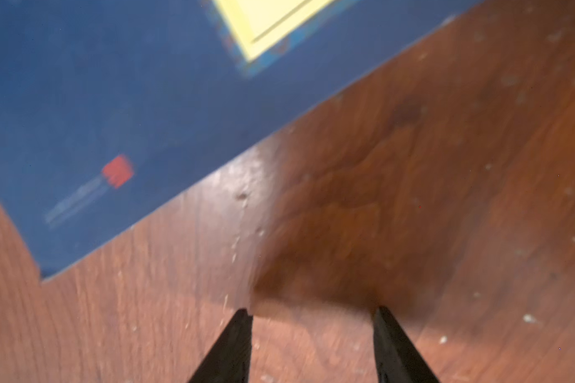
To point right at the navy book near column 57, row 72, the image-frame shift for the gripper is up.
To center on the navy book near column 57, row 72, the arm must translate left.
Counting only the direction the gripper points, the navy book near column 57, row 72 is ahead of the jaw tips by 0.9cm.
